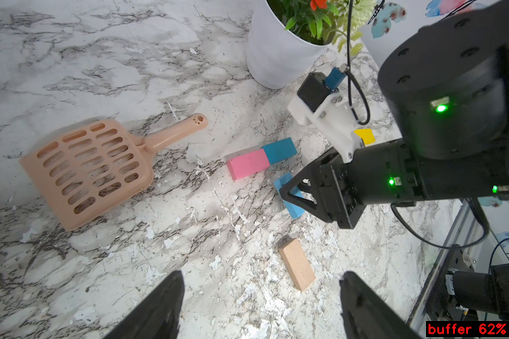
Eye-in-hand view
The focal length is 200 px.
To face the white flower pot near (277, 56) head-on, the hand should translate 24 mm to the right and 94 mm up.
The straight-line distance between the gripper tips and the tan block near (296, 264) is 200 mm.
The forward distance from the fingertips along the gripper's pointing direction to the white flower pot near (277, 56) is 270 mm.
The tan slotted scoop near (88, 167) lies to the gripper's left.
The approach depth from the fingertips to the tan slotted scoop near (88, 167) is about 120 mm.
